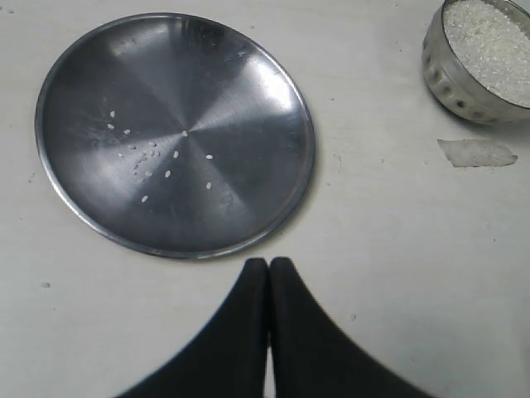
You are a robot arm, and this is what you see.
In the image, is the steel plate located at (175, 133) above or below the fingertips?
above
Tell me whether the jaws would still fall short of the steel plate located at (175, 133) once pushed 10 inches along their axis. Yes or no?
no
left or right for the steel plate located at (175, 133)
left
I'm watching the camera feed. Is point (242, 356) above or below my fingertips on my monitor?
below
